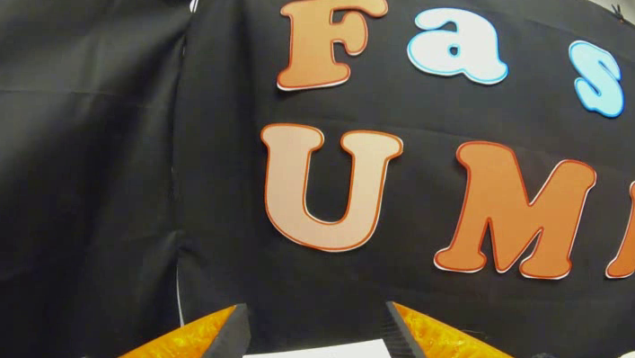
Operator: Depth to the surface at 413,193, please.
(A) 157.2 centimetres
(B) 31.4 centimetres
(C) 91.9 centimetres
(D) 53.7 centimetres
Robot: (D)
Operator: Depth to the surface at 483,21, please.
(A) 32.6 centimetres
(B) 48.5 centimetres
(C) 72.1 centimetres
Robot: (B)
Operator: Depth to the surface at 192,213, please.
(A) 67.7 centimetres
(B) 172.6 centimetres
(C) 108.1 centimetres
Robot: (A)
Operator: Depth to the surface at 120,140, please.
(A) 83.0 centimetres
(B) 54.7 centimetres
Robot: (B)
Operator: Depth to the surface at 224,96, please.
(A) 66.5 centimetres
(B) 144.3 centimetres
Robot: (A)
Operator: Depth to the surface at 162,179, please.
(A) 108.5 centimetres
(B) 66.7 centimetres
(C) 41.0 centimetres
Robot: (B)
